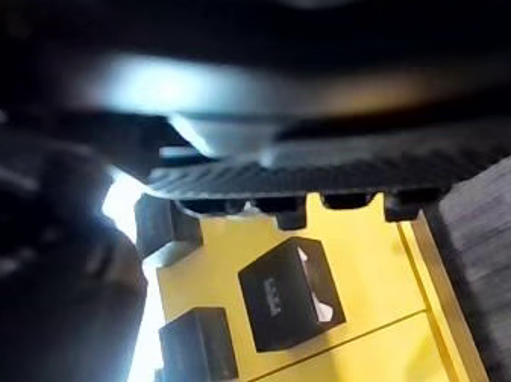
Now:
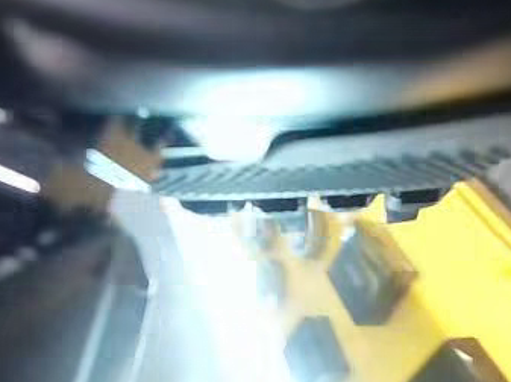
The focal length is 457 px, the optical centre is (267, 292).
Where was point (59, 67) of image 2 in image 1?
moved
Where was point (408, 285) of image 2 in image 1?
hidden
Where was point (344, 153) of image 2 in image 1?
on the gripper
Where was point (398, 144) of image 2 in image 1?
on the gripper
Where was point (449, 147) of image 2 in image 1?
on the gripper
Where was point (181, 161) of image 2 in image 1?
on the gripper
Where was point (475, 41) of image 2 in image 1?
on the gripper
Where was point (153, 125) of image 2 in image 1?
on the gripper
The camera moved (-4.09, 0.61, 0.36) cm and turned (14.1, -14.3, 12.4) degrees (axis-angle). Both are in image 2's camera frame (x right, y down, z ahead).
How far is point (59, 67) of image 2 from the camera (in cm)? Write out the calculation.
In image 1: it moved, so can't triangulate
Estimated depth: about 4.5 cm
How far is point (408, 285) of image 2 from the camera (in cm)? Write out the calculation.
In image 1: hidden, so can't triangulate
Estimated depth: about 57.6 cm
